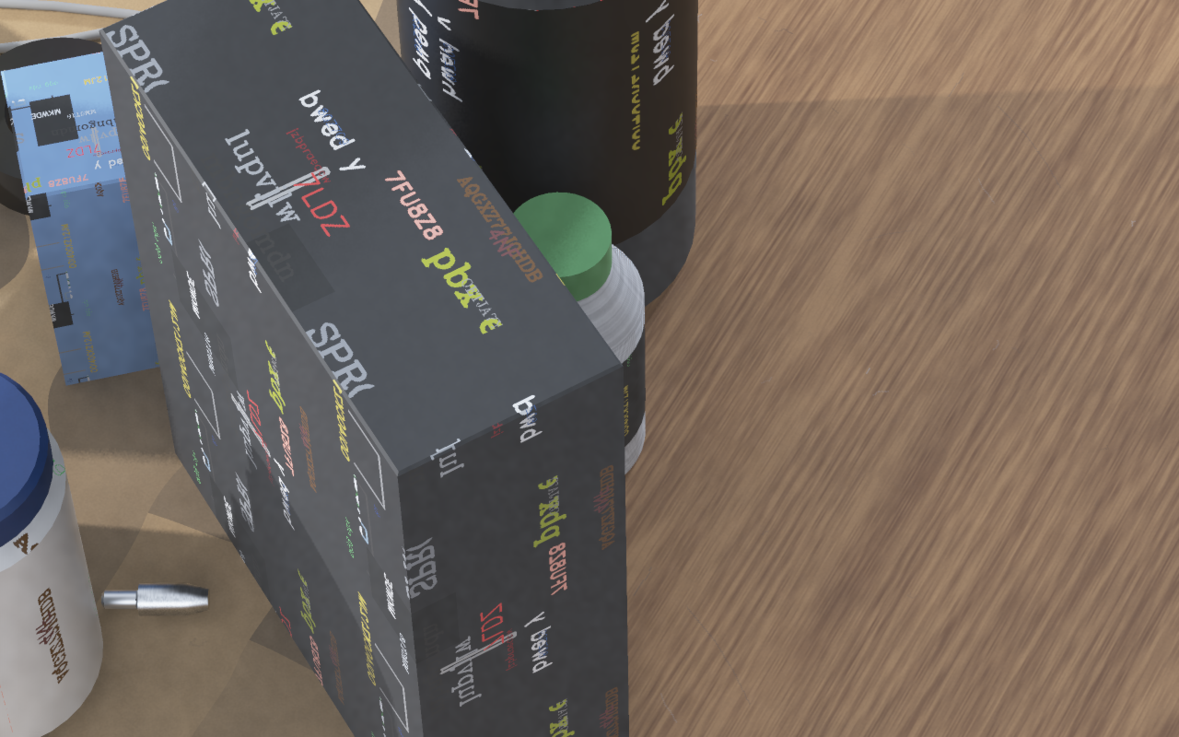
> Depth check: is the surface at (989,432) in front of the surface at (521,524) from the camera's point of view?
No.
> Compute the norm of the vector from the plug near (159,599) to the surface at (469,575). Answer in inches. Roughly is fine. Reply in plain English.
Looks like 7 in.
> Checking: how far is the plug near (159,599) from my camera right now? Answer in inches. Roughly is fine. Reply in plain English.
It's roughly 46 in from the lens.
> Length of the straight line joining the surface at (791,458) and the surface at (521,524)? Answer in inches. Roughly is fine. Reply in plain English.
Approximately 8 in.
